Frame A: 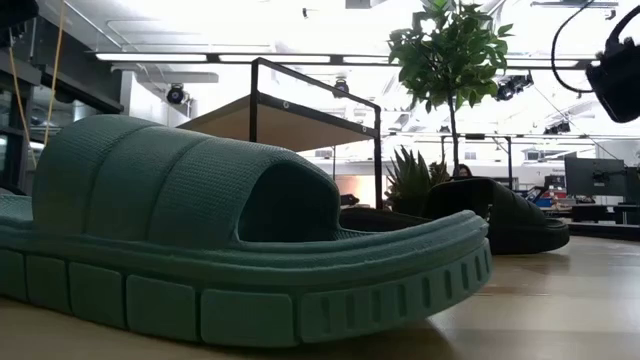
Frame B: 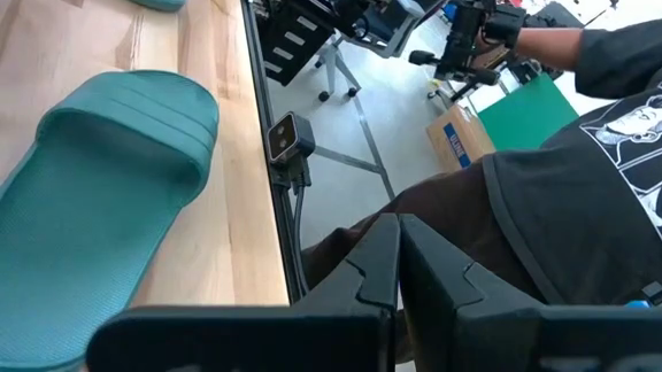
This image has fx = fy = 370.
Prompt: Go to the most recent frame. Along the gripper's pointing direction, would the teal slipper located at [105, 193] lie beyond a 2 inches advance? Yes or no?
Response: Yes.

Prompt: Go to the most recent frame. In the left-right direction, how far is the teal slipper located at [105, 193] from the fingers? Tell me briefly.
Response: Looks like 7.3 inches to the left.

